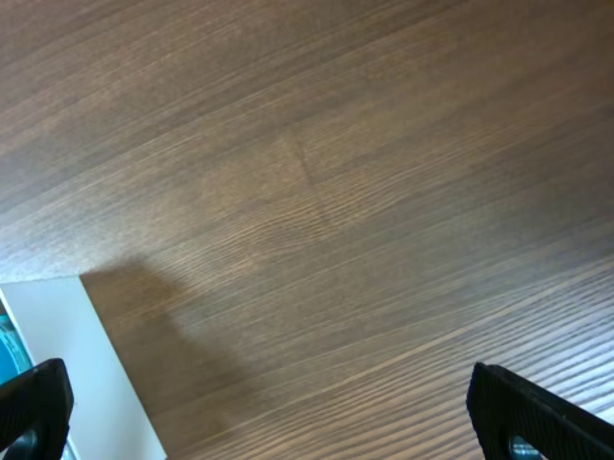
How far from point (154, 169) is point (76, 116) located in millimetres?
95

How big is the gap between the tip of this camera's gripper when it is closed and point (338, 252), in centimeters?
27.8

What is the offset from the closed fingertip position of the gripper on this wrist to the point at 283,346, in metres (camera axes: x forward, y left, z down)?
(0.272, 0.015, 0.069)

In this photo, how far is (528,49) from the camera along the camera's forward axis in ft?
1.23

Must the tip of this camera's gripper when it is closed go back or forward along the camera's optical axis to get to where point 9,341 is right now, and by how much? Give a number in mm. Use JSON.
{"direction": "forward", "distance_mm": 170}

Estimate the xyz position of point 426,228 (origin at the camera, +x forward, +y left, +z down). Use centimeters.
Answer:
(36.9, -10.3, -0.2)

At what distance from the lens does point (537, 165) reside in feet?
1.21

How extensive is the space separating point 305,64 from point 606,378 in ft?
1.23

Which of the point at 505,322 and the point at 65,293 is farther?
the point at 505,322

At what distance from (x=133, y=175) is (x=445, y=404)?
13.58 inches

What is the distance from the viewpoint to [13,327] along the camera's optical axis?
274 millimetres

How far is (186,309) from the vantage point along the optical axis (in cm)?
37.1

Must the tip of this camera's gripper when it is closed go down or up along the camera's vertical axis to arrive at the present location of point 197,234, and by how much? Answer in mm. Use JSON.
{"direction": "up", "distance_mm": 30}

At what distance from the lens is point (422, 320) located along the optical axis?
36.5cm

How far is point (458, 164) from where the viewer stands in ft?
1.22

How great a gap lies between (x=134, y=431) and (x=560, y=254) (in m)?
0.39

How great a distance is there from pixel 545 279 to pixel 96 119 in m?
0.43

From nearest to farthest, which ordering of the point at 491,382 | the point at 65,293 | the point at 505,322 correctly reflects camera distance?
the point at 491,382
the point at 65,293
the point at 505,322

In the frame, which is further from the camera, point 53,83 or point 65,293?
point 53,83

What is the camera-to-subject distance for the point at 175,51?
384mm

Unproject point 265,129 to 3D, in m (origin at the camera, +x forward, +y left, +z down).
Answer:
(0.378, 0.039, -0.092)

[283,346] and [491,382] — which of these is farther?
[283,346]

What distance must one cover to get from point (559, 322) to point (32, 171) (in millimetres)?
497

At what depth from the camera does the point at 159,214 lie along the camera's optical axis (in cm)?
37.6

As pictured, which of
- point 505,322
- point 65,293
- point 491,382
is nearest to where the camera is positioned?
point 491,382

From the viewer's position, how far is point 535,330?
363 mm

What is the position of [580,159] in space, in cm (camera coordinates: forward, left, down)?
(37.0, -23.4, -6.1)
